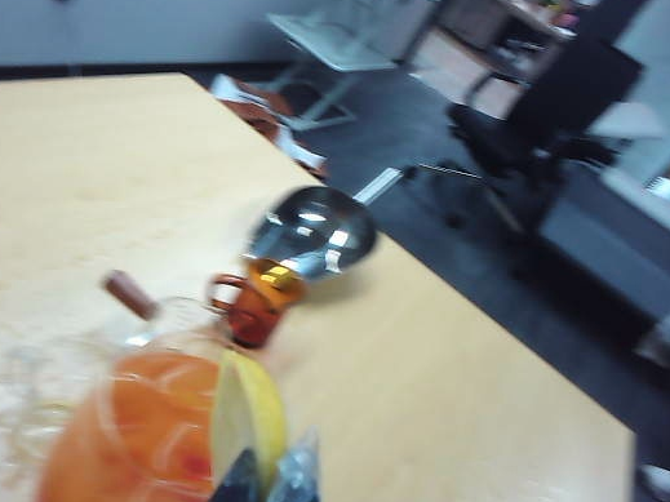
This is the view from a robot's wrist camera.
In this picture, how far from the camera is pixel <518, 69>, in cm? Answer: about 397.6 cm
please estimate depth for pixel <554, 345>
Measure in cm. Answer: about 250.9 cm
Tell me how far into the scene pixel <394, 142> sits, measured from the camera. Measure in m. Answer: about 3.485 m
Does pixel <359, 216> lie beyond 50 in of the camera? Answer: no
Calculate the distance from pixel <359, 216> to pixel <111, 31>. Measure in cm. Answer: about 197.0 cm
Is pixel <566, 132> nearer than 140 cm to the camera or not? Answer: no
